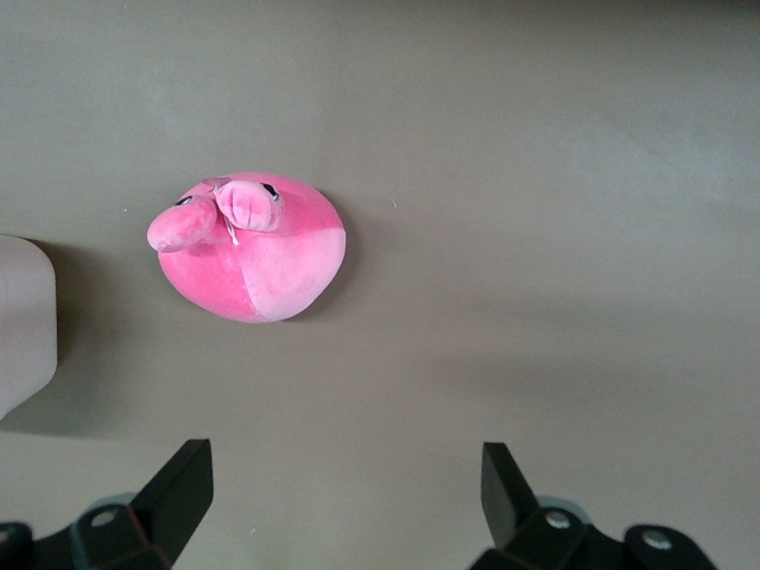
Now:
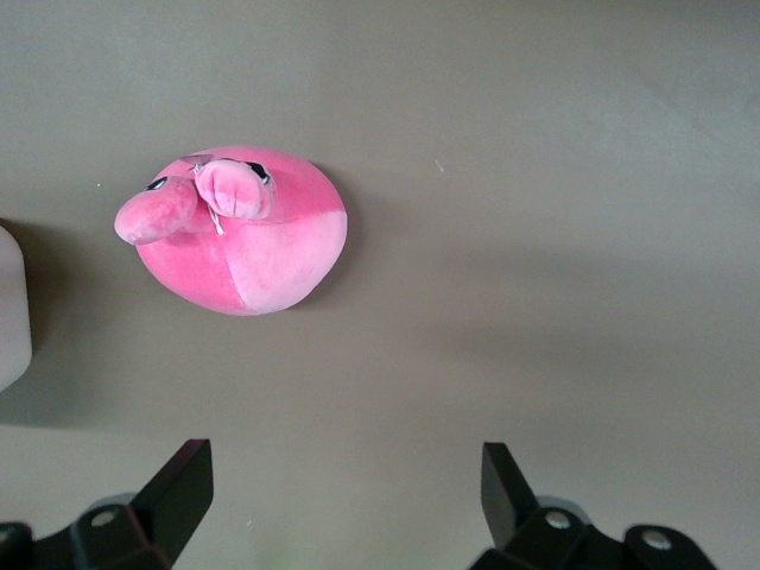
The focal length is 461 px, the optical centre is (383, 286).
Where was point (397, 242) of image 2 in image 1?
[391, 259]
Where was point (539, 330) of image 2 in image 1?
[523, 339]
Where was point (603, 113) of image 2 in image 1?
[570, 143]
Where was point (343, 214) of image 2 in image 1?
[342, 231]
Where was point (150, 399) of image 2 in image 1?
[163, 408]
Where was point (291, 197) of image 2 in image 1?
[297, 214]
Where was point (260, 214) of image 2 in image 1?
[271, 226]
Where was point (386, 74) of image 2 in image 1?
[379, 111]
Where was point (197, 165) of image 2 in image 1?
[217, 187]
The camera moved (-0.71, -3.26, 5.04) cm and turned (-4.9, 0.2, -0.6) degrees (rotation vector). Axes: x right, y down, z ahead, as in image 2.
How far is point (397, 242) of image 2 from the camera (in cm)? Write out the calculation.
Same point in image 1: (391, 259)
Lens distortion: small
With the camera's turn undone = (391, 259) rotated by (4.9, -0.2, 0.6) degrees = (390, 219)
Disparity in y = 219 - 242 = -23 px
Pixels from centre = 219 - 286 = -67 px
Depth = (focal length × move down - pixels from centre × move ahead) / disparity = (461 × (-3.26) - (-67) × 5.04) / (-23) = (-1502.86 - (-337.68)) / (-23) = -1165.18 / (-23) = 50.7 cm
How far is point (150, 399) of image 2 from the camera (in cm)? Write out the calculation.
Same point in image 1: (163, 408)
Lens distortion: small
With the camera's turn undone = (163, 408) rotated by (4.9, -0.2, 0.6) degrees = (164, 365)
Disparity in y = 365 - 399 = -34 px
Pixels from centre = 365 - 286 = 79 px
Depth = (focal length × move down - pixels from centre × move ahead) / disparity = (461 × (-3.26) - 79 × 5.04) / (-34) = (-1502.86 - 398.16) / (-34) = -1901.02 / (-34) = 55.9 cm
